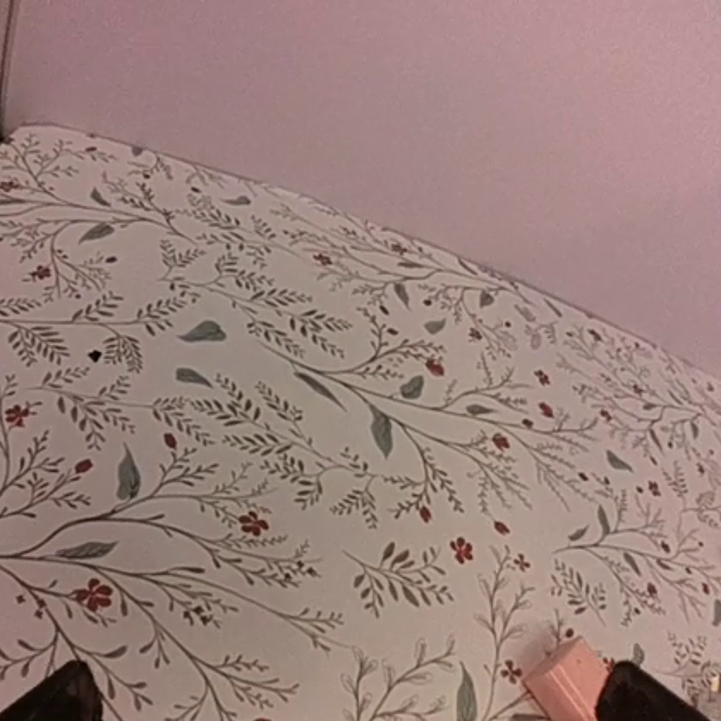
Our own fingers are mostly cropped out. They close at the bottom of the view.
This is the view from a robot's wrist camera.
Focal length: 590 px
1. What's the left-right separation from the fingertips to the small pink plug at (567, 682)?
Approximately 11.8 centimetres to the right.
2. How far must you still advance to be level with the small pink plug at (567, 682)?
It's 12.7 centimetres.
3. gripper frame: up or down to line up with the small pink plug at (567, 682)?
It's down.
